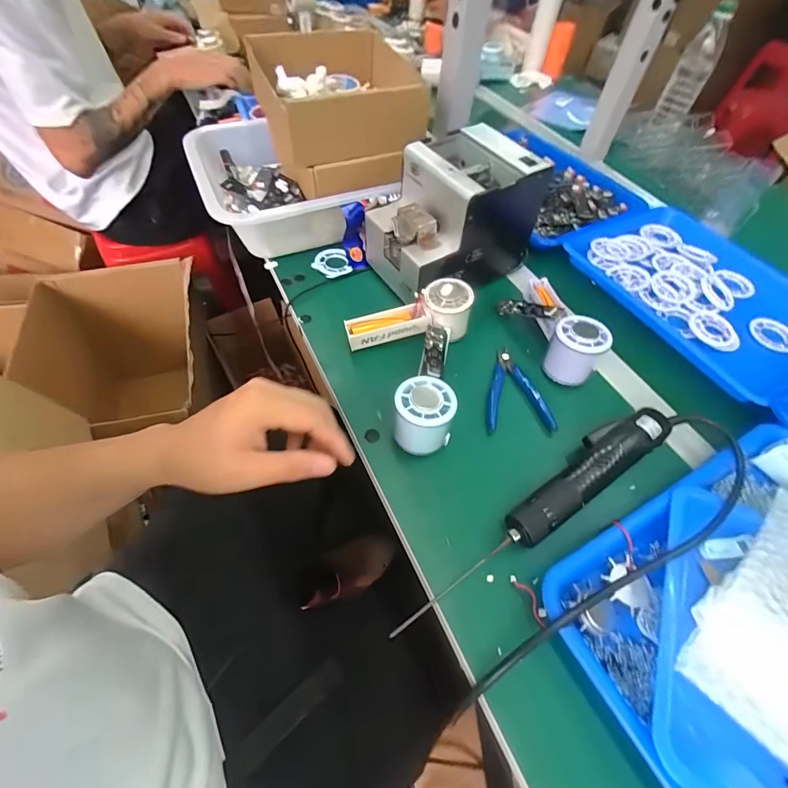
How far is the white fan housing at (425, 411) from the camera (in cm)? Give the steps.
Edges: (425, 376), (425, 456)
Real size ≈ 7.9 cm
Apparent size = 456 - 376 = 80 px
Focal length ≈ 390 px
Distance = focal length × real size / apparent size = 390 × 7.9 / 80 = 38.5 cm
